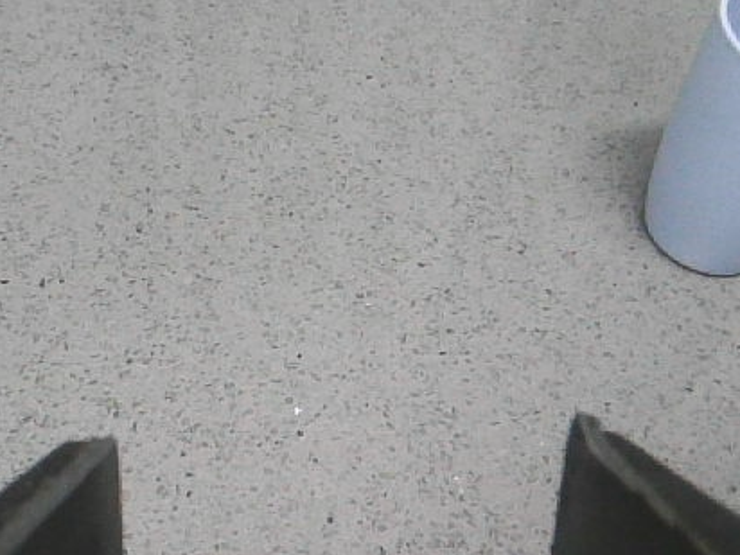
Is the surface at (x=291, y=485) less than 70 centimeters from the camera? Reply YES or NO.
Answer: YES
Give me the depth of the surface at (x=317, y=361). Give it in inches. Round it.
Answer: 13 inches
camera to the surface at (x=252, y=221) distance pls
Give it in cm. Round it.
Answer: 37 centimeters
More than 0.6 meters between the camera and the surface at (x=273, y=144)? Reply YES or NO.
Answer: NO
